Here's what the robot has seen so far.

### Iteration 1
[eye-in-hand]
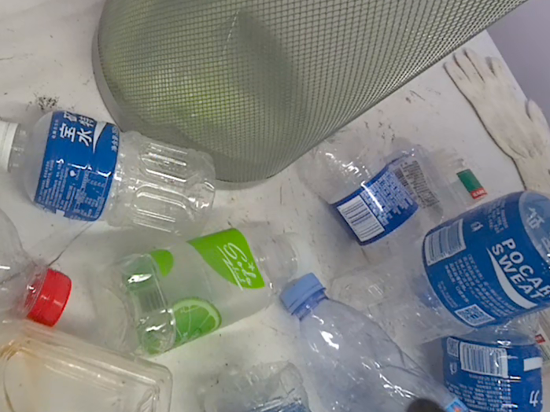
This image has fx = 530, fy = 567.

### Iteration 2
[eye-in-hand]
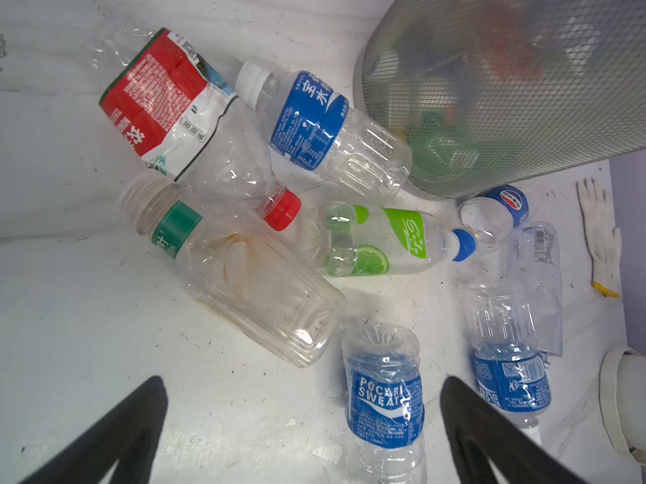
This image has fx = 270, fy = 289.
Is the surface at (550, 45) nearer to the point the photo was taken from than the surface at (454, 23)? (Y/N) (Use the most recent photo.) Y
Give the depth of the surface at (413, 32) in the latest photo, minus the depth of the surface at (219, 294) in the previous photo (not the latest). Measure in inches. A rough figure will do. -4
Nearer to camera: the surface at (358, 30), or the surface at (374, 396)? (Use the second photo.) surface at (374, 396)
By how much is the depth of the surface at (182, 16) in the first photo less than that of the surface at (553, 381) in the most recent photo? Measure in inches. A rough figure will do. 4
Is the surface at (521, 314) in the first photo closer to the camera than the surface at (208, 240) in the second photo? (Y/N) N
